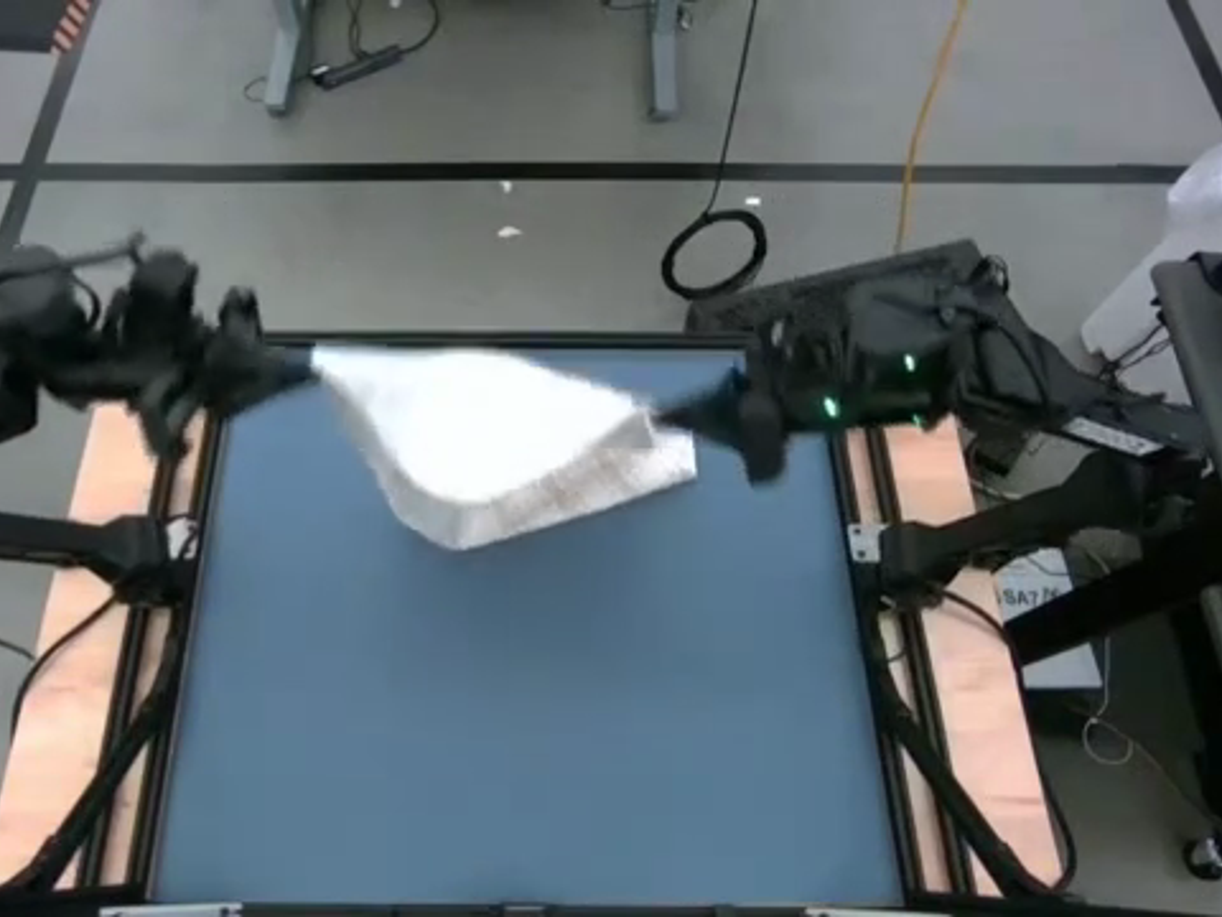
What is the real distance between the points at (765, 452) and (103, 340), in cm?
47.6
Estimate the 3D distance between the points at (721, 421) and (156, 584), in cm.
66.3
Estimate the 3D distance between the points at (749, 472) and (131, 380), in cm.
44.4
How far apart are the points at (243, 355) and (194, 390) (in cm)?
4.3
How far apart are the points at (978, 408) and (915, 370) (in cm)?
5.7
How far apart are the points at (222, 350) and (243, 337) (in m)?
0.029
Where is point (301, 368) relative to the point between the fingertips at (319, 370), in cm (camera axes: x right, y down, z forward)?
-1.1, -0.1, -0.8
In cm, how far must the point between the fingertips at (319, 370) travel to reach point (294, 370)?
1.9
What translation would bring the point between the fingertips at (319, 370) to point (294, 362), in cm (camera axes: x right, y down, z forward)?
-1.7, -0.5, -0.7
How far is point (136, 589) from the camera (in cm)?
92.5
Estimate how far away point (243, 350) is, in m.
0.600
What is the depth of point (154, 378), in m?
0.527
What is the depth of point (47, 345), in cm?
54.4
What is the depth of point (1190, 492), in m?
0.643
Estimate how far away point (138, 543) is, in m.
0.905
